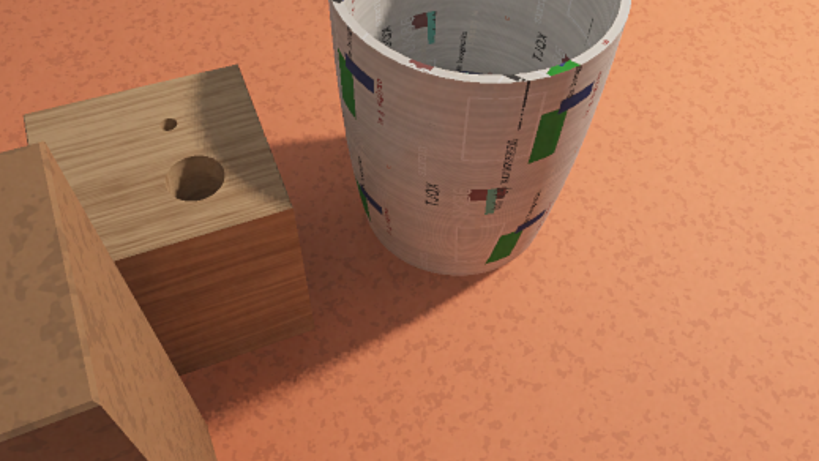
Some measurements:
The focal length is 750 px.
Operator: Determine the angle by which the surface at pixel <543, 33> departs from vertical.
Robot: 3 deg
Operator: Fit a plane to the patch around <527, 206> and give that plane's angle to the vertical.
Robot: 5 deg
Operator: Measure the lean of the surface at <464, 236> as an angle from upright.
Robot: 5 deg
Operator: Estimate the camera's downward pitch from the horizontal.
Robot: 56 deg
